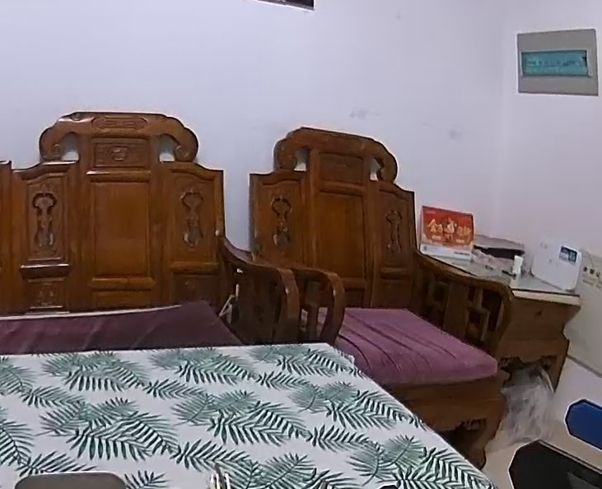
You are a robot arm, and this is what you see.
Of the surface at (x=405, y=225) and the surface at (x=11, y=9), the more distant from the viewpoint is the surface at (x=405, y=225).
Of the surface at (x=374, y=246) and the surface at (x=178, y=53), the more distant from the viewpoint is the surface at (x=374, y=246).
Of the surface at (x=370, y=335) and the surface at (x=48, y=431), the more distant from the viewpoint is the surface at (x=370, y=335).
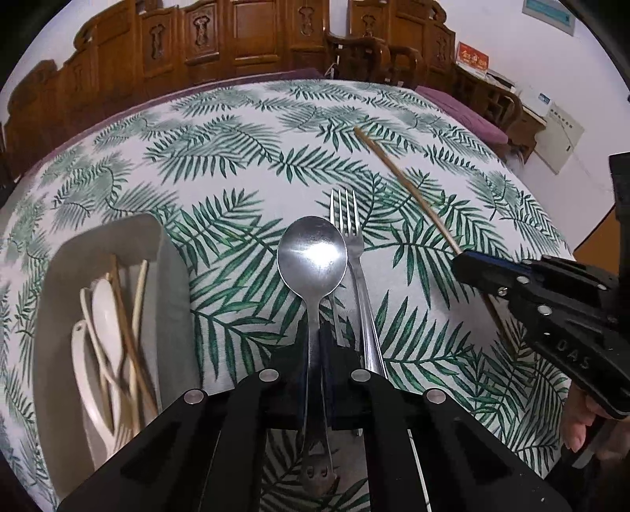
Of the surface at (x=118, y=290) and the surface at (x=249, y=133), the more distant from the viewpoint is the surface at (x=249, y=133).
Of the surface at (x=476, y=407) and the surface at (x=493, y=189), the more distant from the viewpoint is the surface at (x=493, y=189).
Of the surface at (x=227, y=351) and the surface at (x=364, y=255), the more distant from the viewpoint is the surface at (x=364, y=255).
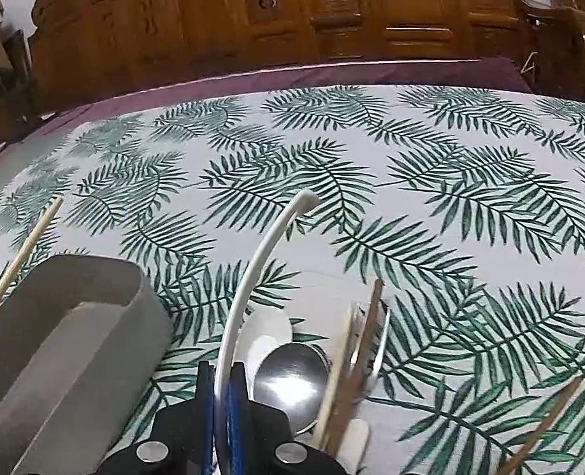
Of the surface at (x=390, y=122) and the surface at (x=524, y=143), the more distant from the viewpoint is the surface at (x=390, y=122).
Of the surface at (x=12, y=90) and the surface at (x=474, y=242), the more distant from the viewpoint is the surface at (x=12, y=90).
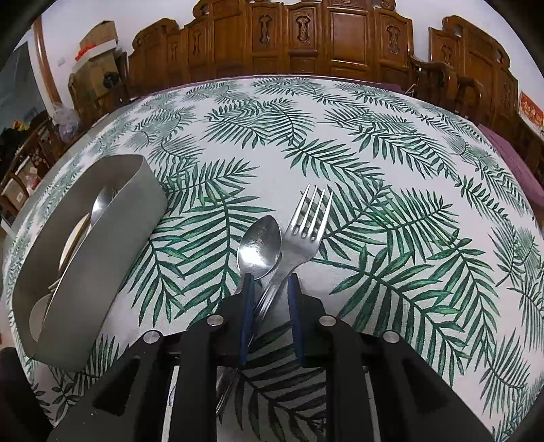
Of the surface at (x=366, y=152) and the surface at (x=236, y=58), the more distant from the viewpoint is the surface at (x=236, y=58).
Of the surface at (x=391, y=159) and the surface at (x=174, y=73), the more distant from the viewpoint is the surface at (x=174, y=73).
